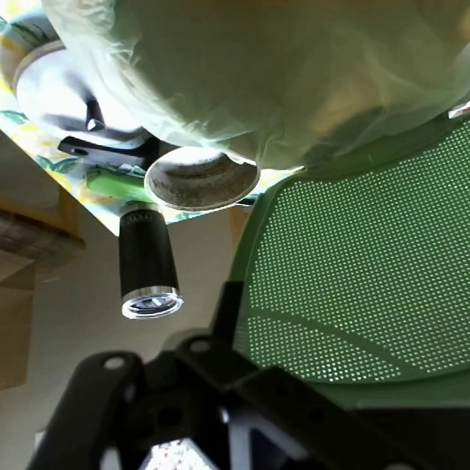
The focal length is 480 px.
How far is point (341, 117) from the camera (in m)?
0.335
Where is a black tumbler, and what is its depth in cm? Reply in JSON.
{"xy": [151, 299], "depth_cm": 70.1}
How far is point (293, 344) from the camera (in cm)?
29.5
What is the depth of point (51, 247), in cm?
139.3
